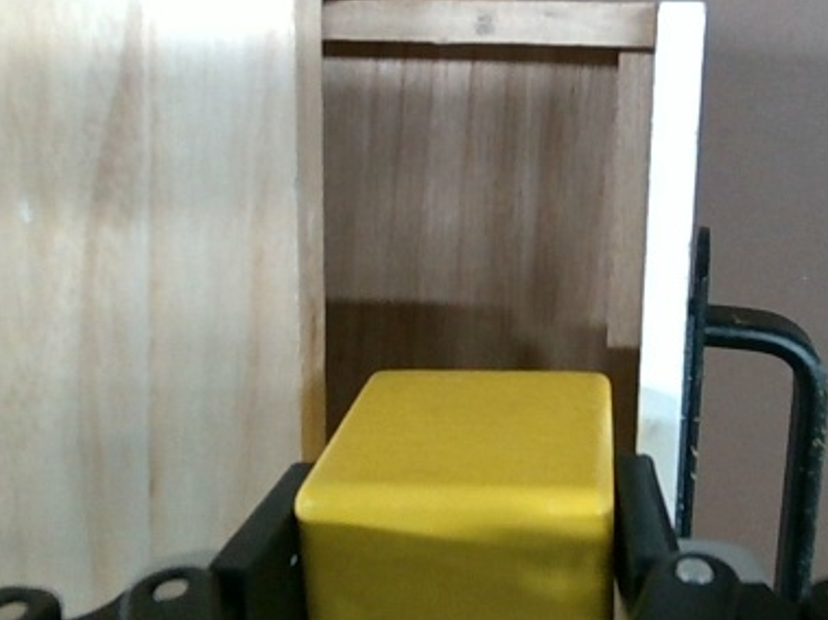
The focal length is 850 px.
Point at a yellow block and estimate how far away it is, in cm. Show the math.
Location: (457, 505)
Opposite edges: (302, 539), (610, 539)
Apparent span = 610 - 302 = 308 px
Physical span ≈ 4.7 cm
Distance = focal length · physical span / apparent span = 850 · 4.7 / 308 = 13.0 cm
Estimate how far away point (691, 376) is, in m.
0.185
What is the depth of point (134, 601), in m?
0.110
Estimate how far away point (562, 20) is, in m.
0.177
